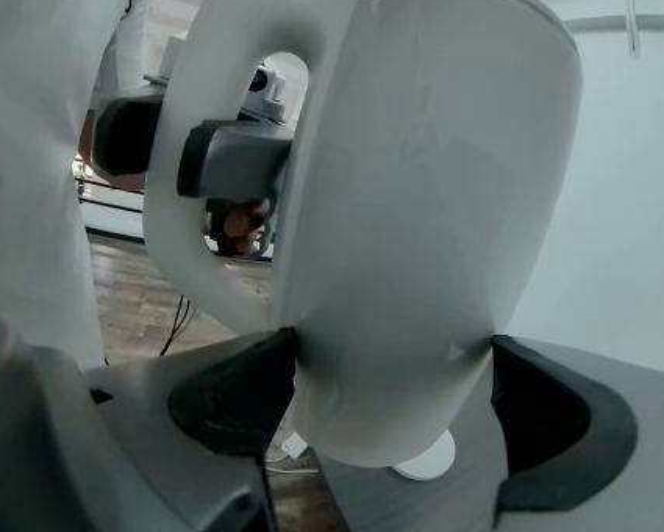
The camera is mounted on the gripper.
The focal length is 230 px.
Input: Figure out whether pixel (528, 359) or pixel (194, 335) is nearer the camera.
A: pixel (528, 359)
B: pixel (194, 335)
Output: A: pixel (528, 359)
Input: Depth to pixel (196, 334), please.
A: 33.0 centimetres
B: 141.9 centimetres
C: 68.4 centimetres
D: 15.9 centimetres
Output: B: 141.9 centimetres
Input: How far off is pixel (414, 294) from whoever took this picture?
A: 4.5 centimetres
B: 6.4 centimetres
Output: B: 6.4 centimetres
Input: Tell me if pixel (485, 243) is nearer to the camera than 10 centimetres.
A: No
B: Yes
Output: B: Yes
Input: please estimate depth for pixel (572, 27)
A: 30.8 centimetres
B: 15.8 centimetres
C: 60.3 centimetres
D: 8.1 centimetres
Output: A: 30.8 centimetres
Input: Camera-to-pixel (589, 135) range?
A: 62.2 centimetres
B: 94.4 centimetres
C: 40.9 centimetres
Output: C: 40.9 centimetres
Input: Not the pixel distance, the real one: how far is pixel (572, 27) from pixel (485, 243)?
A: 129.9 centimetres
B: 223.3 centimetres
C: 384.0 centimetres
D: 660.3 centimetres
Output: A: 129.9 centimetres
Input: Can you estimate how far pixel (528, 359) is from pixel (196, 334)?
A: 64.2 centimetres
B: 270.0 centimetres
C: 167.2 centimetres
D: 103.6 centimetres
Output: C: 167.2 centimetres
